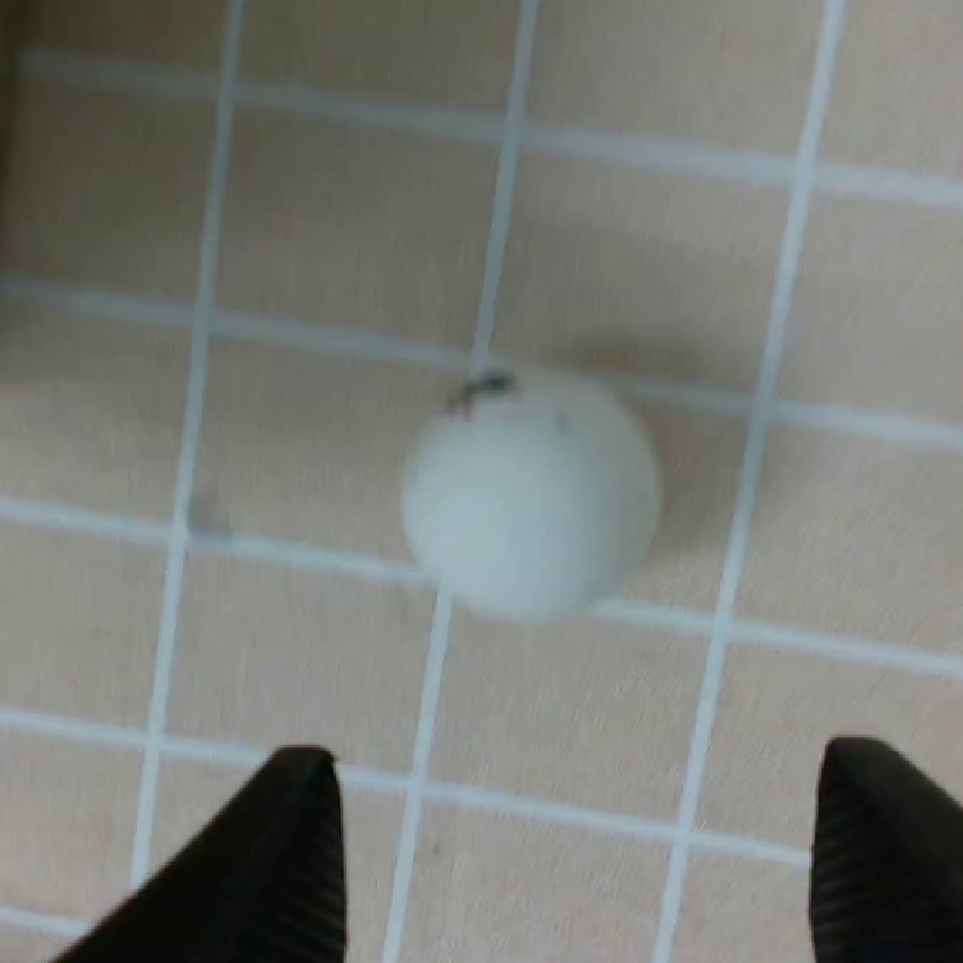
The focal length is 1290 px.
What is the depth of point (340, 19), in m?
0.20
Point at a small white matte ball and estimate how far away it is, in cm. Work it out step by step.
Position in the image: (529, 502)
Endpoints: (480, 394), (586, 607)
Apparent span = √((586 - 480)² + (607 - 394)²) = 238 px
Real span ≈ 3.6 cm
Depth = focal length · real span / apparent span = 1290 · 3.6 / 238 = 19.5 cm
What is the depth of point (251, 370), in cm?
21.3
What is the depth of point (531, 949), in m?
0.23
